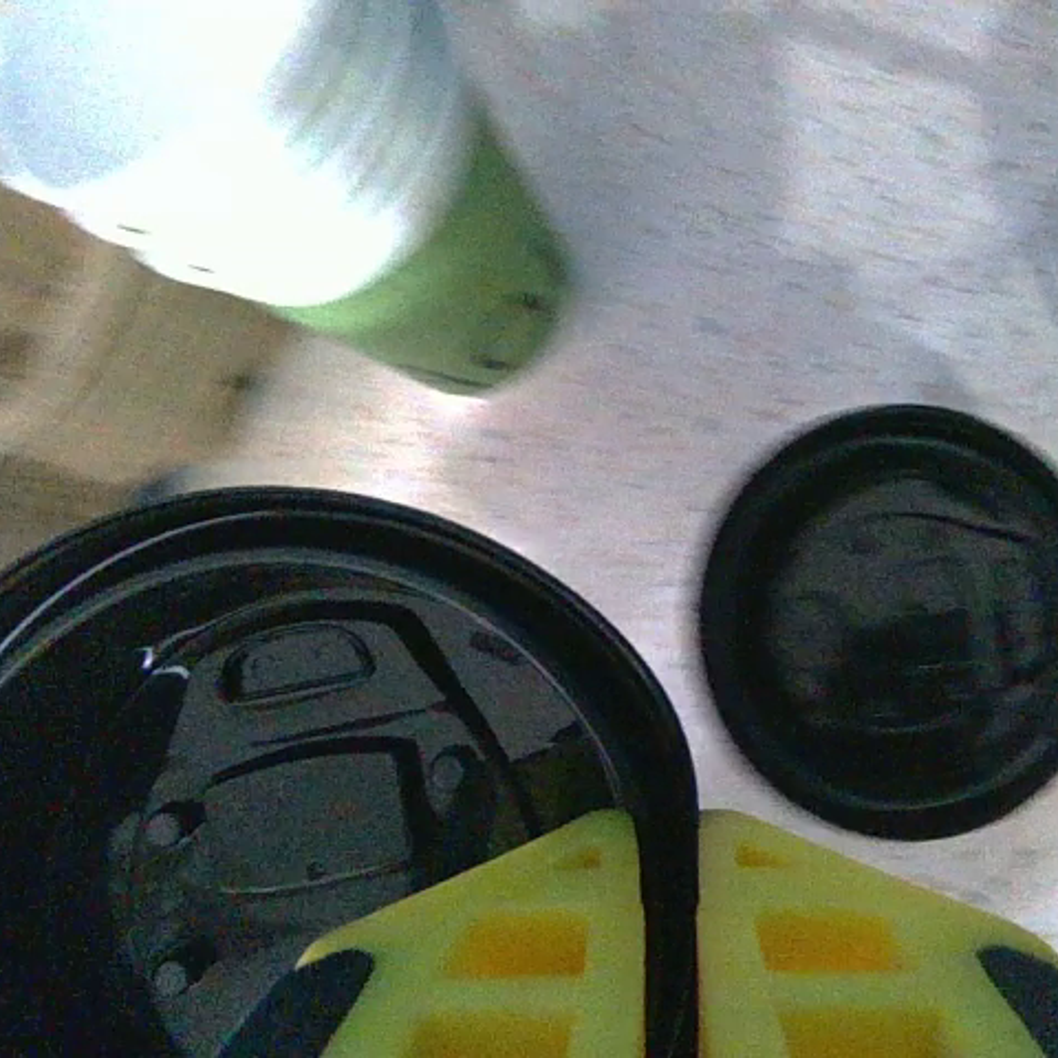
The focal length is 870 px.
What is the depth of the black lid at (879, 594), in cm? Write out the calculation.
Real span ~ 9.2 cm
Endpoints: (757, 472), (1054, 770)
Span in pixels = sqrt((1054 - 757)**2 + (770 - 472)**2) = 421 px
Distance from the camera = focal length * real span / span in pixels = 870 * 9.2 / 421 = 19.0 cm
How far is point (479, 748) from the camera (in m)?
0.10
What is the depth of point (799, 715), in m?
0.21
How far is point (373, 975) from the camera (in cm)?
6.0
